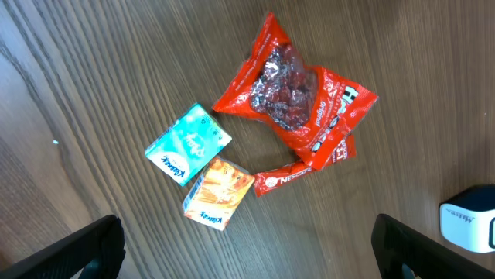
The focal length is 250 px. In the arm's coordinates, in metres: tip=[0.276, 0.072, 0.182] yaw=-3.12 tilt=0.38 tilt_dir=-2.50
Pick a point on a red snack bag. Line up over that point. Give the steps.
Red snack bag: at (291, 95)
Going straight down, the gripper lands at: (195, 135)
Offset right in the image ≈ 0.097 m
Offset up in the image ≈ 0.039 m
Image right, in the arm's axes = (cos(yaw), sin(yaw)) = (cos(-3.12), sin(-3.12)) = (-1.000, -0.022)
Image up, in the arm's axes = (-sin(yaw), cos(yaw)) = (0.022, -1.000)
Move = offset right × image right + offset up × image up = 0.097 × (-1.000, -0.022) + 0.039 × (0.022, -1.000) = (-0.096, -0.041) m
New position = tip + move = (0.276, 0.072) + (-0.096, -0.041) = (0.180, 0.031) m
Distance to move = √((-0.096)² + (-0.041)²) = 0.104 m
Lined up before the move (within 0.02 m)? 0.104 ≥ 0.02, so no
